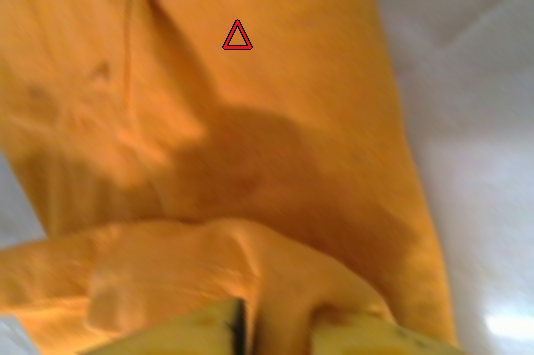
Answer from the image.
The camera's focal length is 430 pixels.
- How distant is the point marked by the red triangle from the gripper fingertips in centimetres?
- Roughly 7.5cm
